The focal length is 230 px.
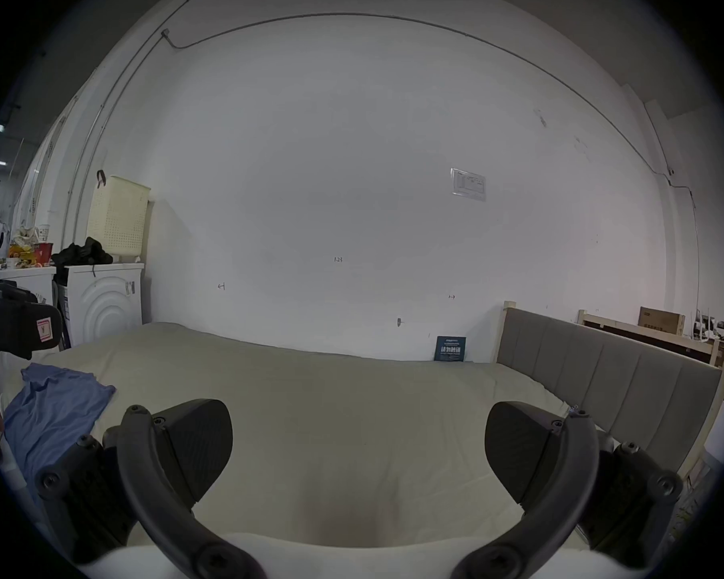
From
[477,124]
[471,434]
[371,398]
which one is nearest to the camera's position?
[471,434]

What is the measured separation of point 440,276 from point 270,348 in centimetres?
93.2

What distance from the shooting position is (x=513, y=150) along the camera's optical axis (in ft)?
3.519

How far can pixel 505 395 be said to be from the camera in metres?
0.679

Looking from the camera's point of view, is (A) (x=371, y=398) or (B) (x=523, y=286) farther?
(B) (x=523, y=286)

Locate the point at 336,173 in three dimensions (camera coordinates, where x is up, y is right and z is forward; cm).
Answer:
(59.8, -13.4, 107.8)

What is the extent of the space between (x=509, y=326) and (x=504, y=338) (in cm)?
7.1

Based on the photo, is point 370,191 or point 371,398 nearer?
point 371,398

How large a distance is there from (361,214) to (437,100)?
3.040 feet

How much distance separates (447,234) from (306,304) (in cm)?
80.9

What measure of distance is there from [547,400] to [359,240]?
1.069 m

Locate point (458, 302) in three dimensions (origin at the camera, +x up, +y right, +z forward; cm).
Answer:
(-7.1, 51.0, 113.5)

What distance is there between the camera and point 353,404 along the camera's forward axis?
642 millimetres

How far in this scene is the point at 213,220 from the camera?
1077 millimetres

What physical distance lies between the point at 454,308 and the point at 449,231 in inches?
16.11

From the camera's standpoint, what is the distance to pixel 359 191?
1.087 meters

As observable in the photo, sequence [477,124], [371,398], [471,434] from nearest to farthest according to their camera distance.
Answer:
[471,434]
[371,398]
[477,124]

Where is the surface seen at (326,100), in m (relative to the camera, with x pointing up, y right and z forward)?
(1.128, -0.211, 1.041)

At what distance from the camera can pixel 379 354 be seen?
1143 millimetres

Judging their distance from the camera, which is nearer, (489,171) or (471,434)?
(471,434)

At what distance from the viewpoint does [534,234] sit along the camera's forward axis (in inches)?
44.00

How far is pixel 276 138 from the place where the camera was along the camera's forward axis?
41.48 inches

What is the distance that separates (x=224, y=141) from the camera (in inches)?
40.97
